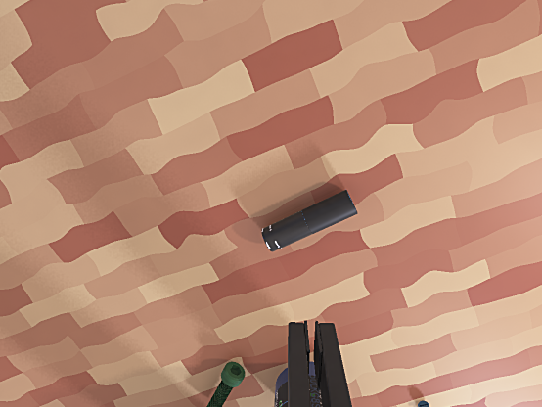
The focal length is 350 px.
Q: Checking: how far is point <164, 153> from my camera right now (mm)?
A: 239
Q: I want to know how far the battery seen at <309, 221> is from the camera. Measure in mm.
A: 230
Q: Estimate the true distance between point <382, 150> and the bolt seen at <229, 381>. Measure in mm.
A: 214
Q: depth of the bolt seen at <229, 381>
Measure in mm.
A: 277
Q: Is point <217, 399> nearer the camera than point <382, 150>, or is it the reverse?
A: point <382, 150>
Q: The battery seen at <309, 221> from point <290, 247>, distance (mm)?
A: 35
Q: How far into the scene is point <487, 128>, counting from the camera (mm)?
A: 222
